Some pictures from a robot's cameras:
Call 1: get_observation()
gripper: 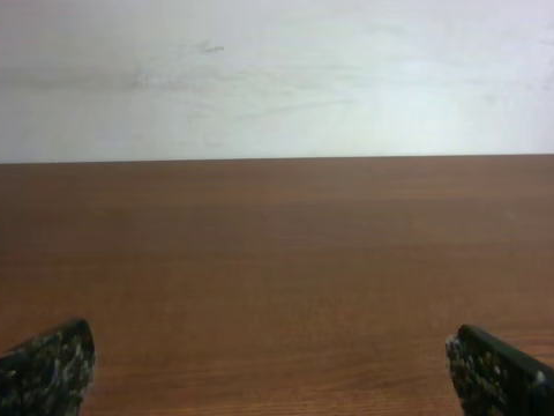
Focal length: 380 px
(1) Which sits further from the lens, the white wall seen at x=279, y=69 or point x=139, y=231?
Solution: white wall seen at x=279, y=69
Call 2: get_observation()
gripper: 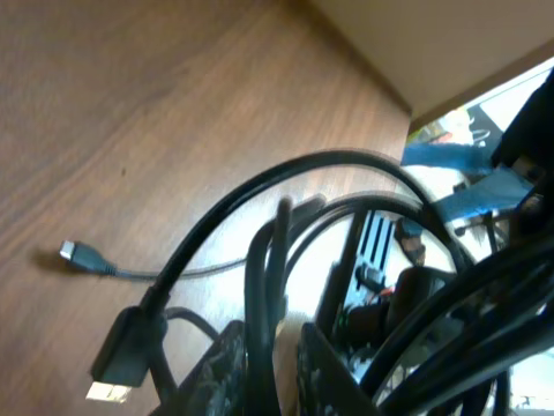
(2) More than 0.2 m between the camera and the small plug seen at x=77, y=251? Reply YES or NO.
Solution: YES
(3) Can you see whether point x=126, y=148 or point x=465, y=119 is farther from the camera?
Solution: point x=465, y=119
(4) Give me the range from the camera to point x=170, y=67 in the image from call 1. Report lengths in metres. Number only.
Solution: 0.551
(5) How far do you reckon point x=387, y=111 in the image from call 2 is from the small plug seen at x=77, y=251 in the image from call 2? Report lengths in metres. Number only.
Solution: 0.623
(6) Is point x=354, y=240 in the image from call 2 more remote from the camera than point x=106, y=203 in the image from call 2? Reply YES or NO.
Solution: YES
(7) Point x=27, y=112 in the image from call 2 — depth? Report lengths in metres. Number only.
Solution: 0.354
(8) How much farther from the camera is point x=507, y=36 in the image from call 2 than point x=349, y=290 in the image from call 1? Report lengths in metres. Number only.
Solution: 0.298
